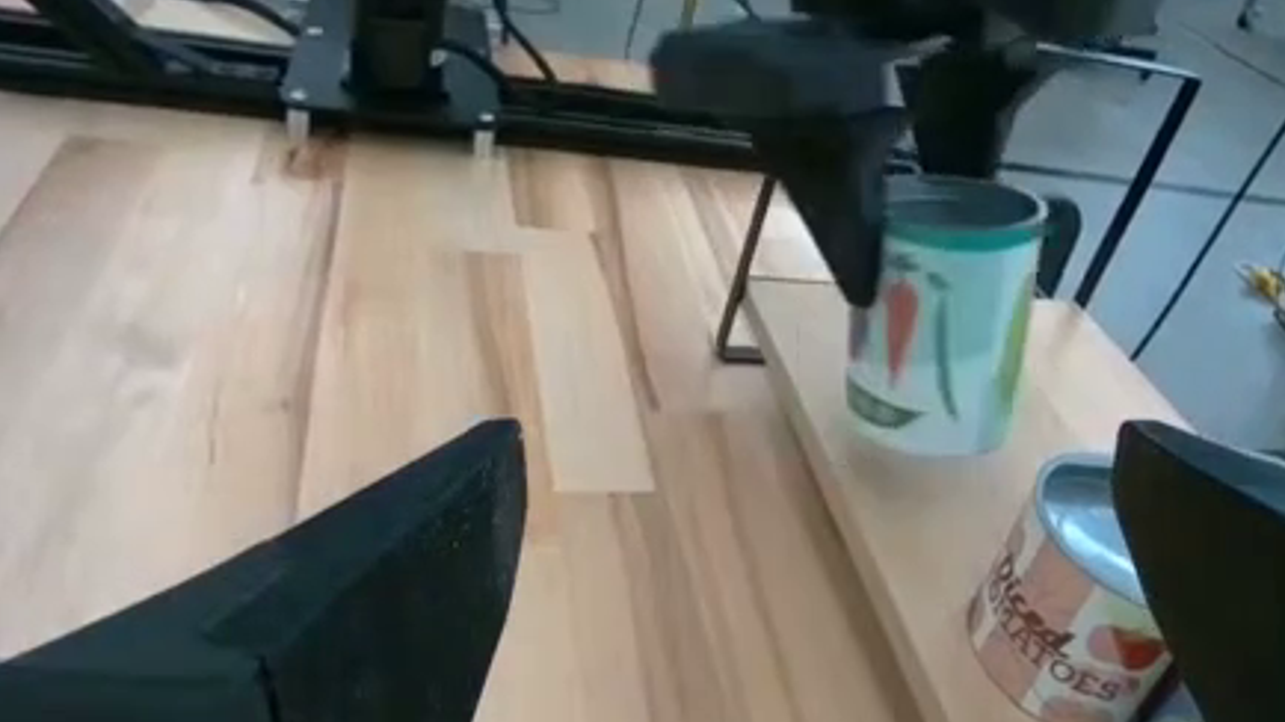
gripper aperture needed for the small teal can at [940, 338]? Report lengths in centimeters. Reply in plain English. About 5.4 cm across.
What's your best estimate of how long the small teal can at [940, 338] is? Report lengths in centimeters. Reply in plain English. That's around 9.9 cm.
